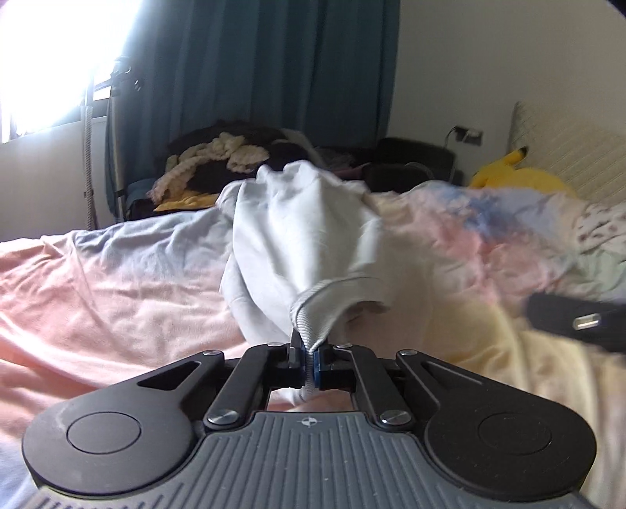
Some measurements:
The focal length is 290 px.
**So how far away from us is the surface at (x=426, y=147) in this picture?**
1.515 m

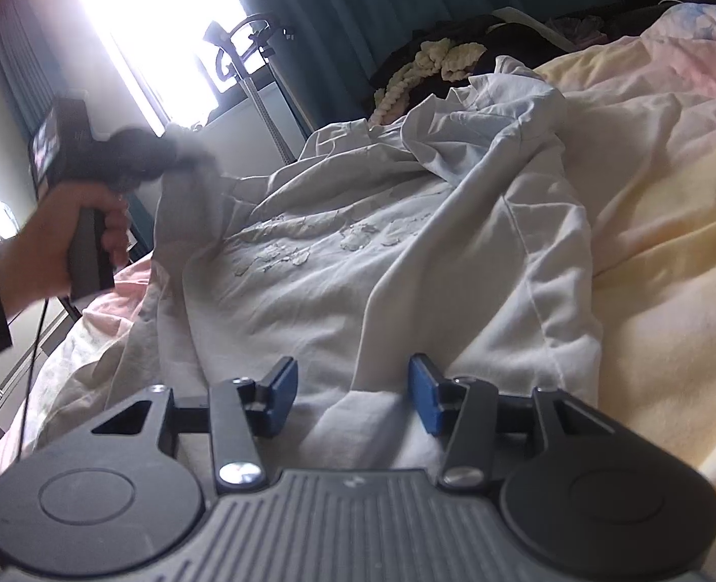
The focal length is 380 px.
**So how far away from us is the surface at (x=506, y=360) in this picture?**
0.118 m

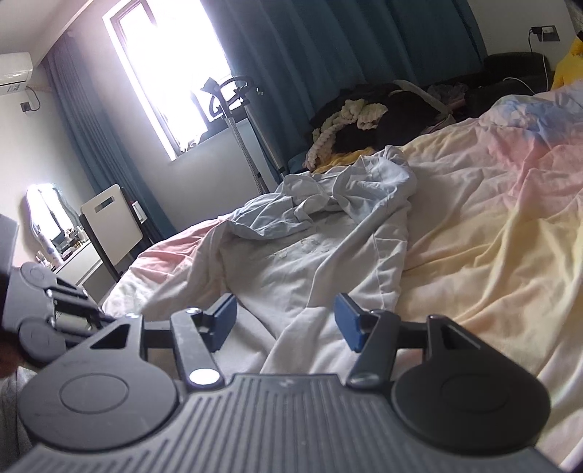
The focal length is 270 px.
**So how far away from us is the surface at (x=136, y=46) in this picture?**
1.411 m

